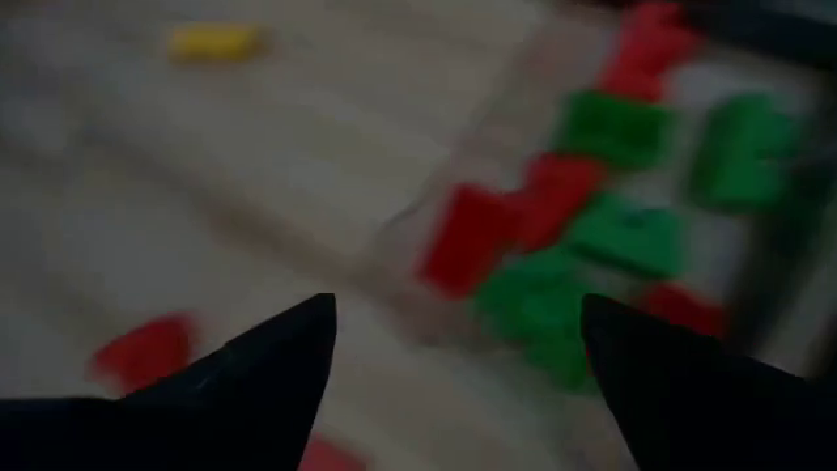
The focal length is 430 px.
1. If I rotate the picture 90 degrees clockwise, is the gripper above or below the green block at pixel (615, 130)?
above
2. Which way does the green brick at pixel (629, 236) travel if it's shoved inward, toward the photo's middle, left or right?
left
